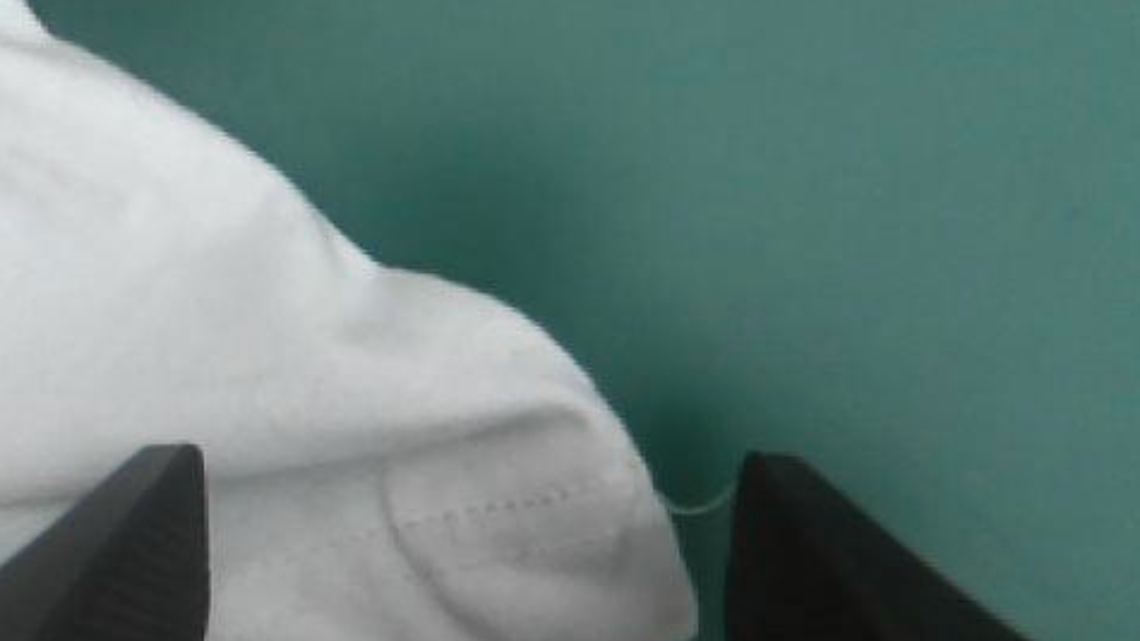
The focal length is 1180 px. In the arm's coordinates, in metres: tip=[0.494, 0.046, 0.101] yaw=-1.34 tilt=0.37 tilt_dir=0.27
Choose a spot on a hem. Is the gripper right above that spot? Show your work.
Hem: pixel (519, 517)
Where the gripper would land: (468, 500)
Error right in the image ≈ 0.006 m
Error up in the image ≈ -0.001 m
Image right, in the arm's axes = (cos(yaw), sin(yaw)) = (cos(-1.34), sin(-1.34)) = (0.229, -0.973)
Image up, in the arm's axes = (-sin(yaw), cos(yaw)) = (0.973, 0.229)
Move = error right × image right + error up × image up = 0.006 × (0.229, -0.973) + (-0.001) × (0.973, 0.229) = (0.000, -0.006) m
New position = tip + move = (0.494, 0.046) + (0.000, -0.006) = (0.494, 0.040) m
Length of the move = √(0.000² + (-0.006)²) = 0.006 m
Lined up (within 0.02 m)? 0.006 < 0.02, so yes
